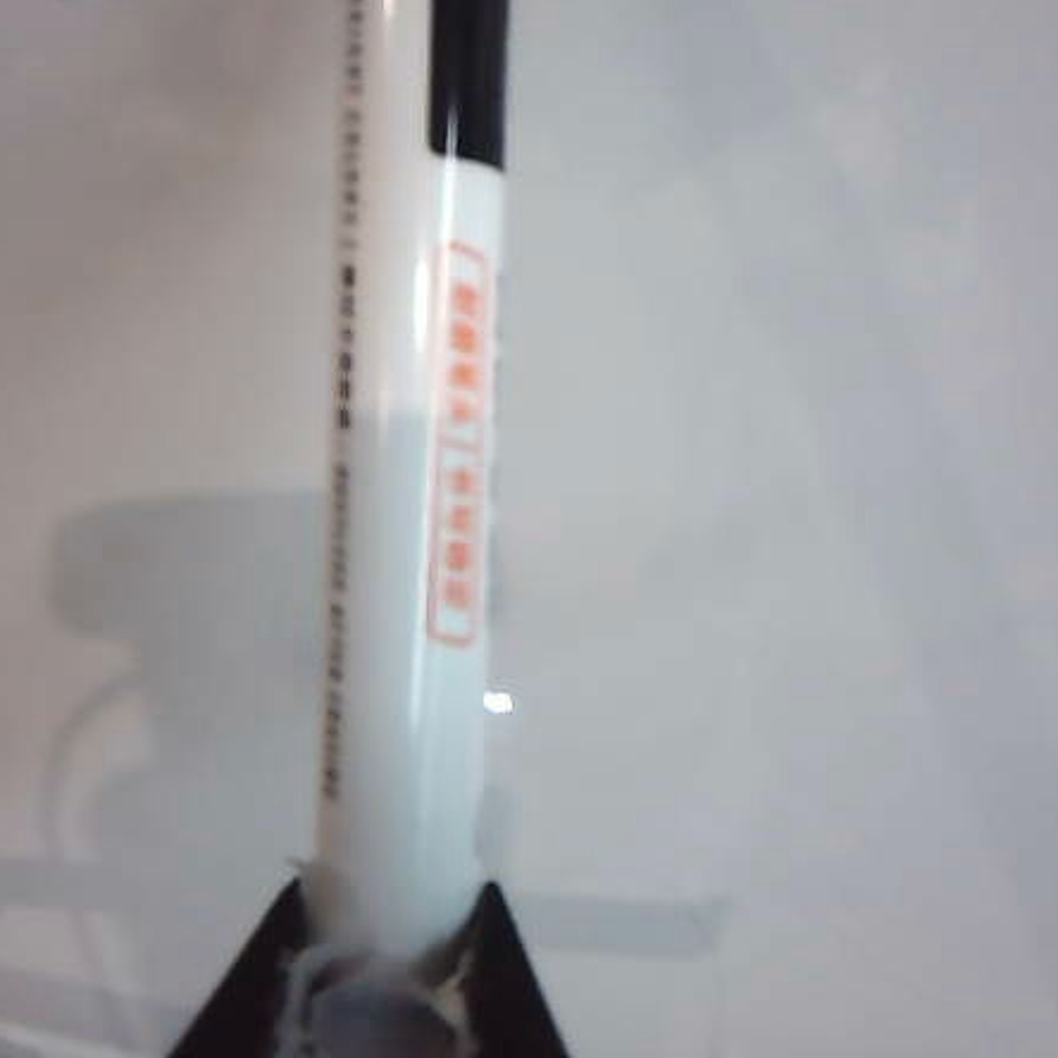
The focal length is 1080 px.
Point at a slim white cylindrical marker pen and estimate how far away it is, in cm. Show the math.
Location: (391, 880)
Edge pixels: (337, 432), (492, 437)
Apparent size = √((492 − 337)² + (437 − 432)²) = 155 px
Actual size ≈ 1.3 cm
Depth = focal length × actual size ÷ apparent size = 1080 × 1.3 ÷ 155 = 9.1 cm
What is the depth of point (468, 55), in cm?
8.6
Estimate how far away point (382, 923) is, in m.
0.086
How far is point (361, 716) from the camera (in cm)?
8.7
